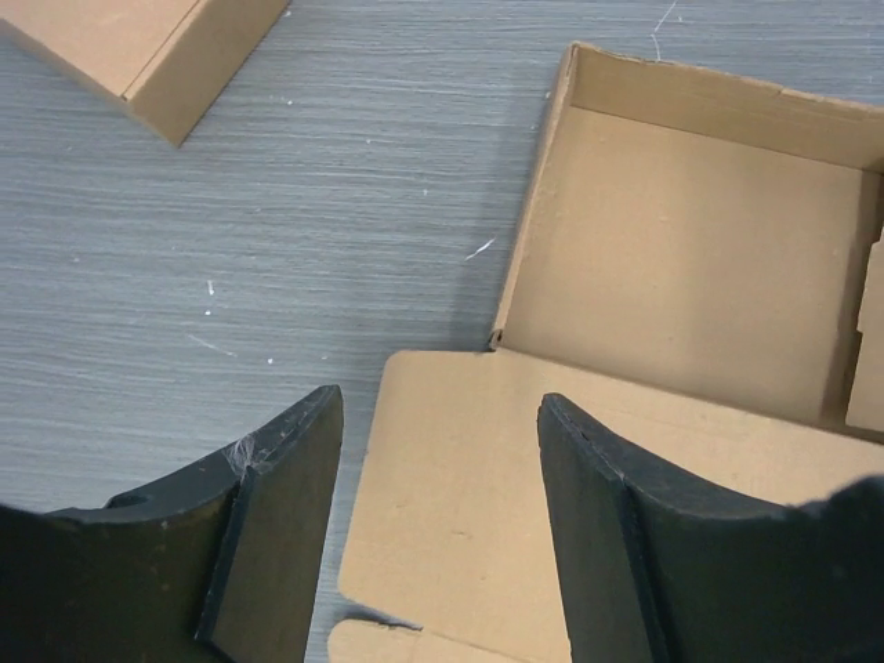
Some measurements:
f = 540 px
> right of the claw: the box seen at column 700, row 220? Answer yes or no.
yes
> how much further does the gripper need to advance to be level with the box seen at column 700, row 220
208 mm
